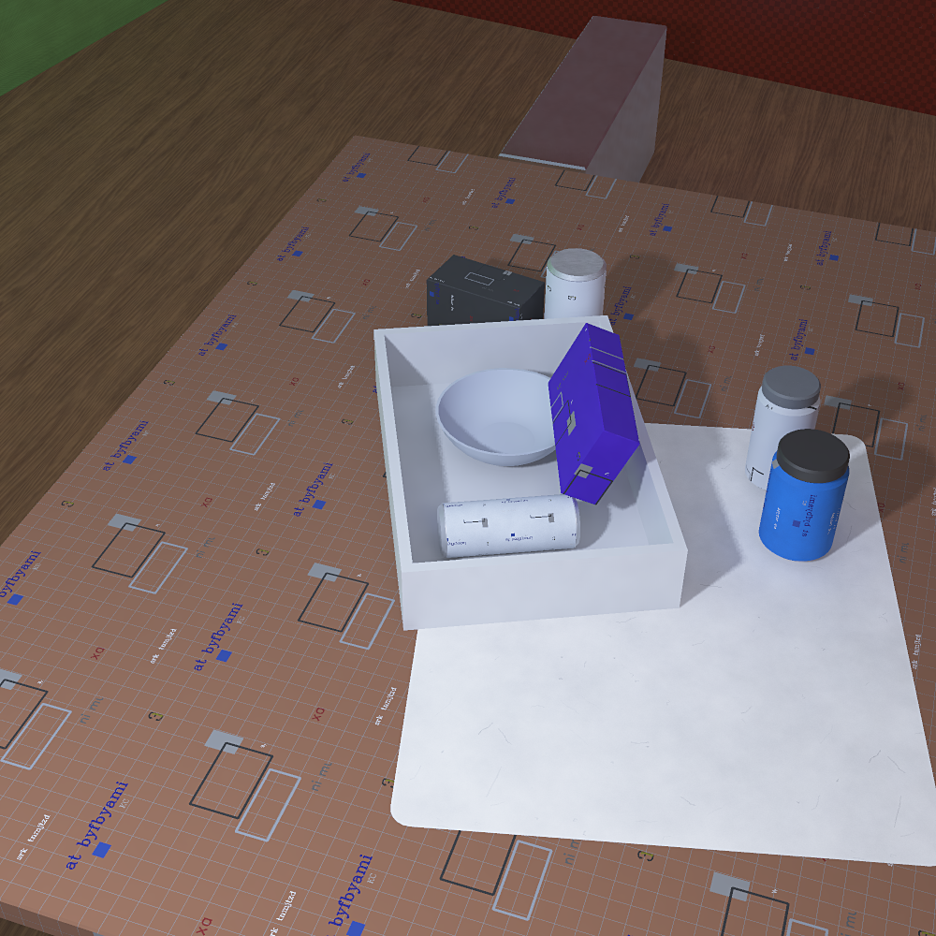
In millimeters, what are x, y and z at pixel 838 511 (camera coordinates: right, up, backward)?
(353, -41, -1332)

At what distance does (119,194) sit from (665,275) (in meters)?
1.828

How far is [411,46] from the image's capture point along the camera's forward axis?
3833mm

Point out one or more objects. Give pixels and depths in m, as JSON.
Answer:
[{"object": "jar", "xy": [780, 416], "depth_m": 1.373}]

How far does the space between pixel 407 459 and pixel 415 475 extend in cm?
2.7

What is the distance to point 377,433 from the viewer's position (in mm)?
1511

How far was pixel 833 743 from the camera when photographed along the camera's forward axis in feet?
3.917

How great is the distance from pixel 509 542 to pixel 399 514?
0.113m

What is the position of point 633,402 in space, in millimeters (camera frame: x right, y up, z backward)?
(169, 68, -1434)

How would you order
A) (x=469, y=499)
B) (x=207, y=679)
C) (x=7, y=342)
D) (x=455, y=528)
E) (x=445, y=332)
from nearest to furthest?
(x=207, y=679) → (x=455, y=528) → (x=469, y=499) → (x=445, y=332) → (x=7, y=342)

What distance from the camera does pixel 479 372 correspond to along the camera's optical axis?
1517 millimetres

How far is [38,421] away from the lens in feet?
8.414

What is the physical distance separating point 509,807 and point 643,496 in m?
0.376

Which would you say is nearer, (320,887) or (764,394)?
(320,887)

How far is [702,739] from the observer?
1.196 metres

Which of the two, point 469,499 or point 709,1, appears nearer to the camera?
point 469,499

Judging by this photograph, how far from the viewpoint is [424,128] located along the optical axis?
346.1cm

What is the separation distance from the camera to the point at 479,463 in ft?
4.819
